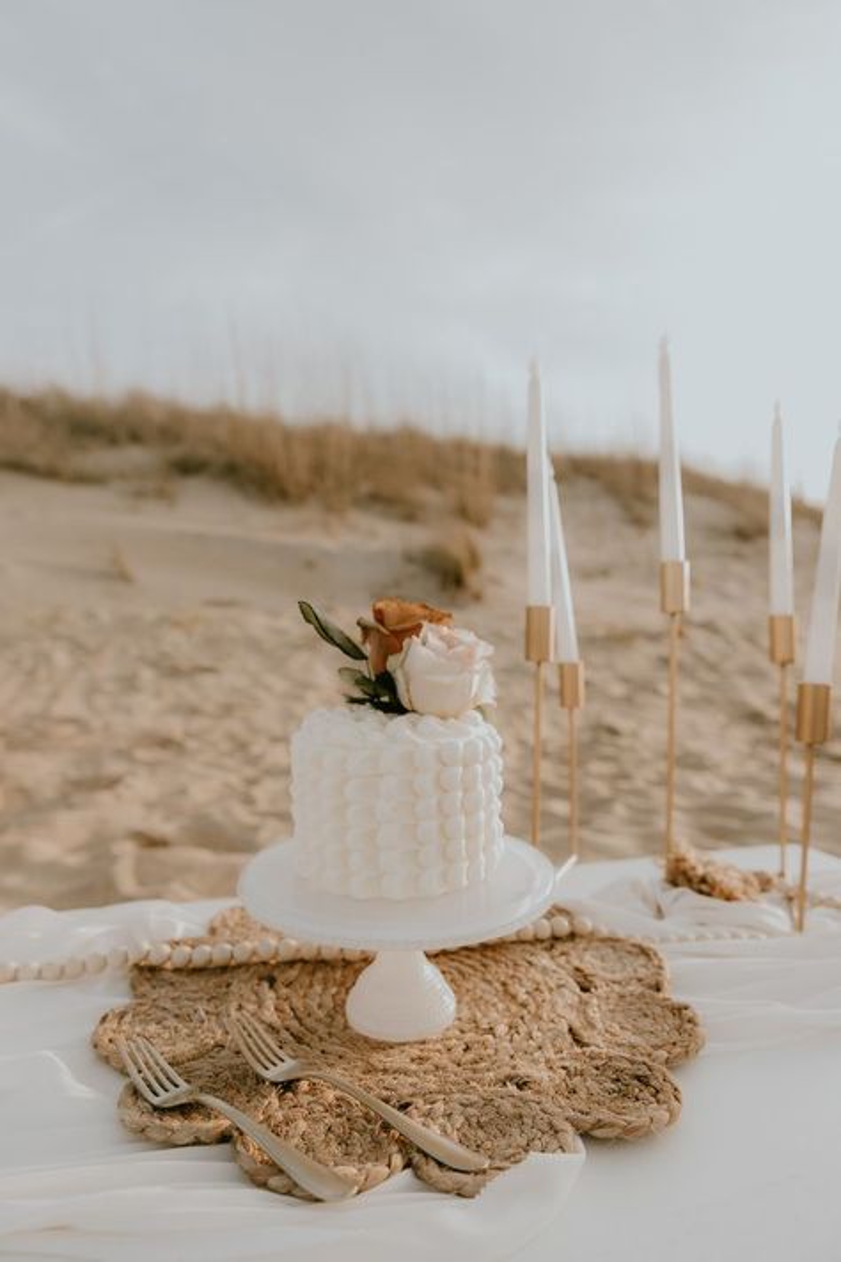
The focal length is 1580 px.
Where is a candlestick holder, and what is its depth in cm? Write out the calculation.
Position in the image: (675, 632)
Opposite edges: (668, 859), (675, 561)
Size in pixels = sqrt((675 - 668)^2 + (859 - 561)^2) = 298 px
True size: about 24.8 cm
Distance from the camera = focal length * true size / size in pixels = 1580 * 24.8 / 298 = 131.5 cm
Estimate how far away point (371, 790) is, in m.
1.004
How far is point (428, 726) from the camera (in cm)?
102.1
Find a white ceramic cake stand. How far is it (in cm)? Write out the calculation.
Position in the image: (400, 930)
Opposite edges: (254, 916), (545, 909)
Size in pixels = sqrt((545 - 254)^2 + (916 - 909)^2) = 291 px
True size: about 18.7 cm
Distance from the camera = focal length * true size / size in pixels = 1580 * 18.7 / 291 = 101.5 cm
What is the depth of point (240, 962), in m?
1.171
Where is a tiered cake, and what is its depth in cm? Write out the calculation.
Position in the image: (401, 765)
Opposite edges: (384, 897), (419, 606)
Size in pixels = sqrt((419 - 384)^2 + (897 - 606)^2) = 293 px
True size: about 18.8 cm
Distance from the camera = focal length * true size / size in pixels = 1580 * 18.8 / 293 = 101.4 cm
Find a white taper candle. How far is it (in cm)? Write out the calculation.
Position in the image: (536, 496)
Opposite edges: (534, 362), (540, 604)
Size in pixels = sqrt((540 - 534)^2 + (604 - 362)^2) = 242 px
True size: about 19.4 cm
Distance from the camera = focal length * true size / size in pixels = 1580 * 19.4 / 242 = 126.7 cm
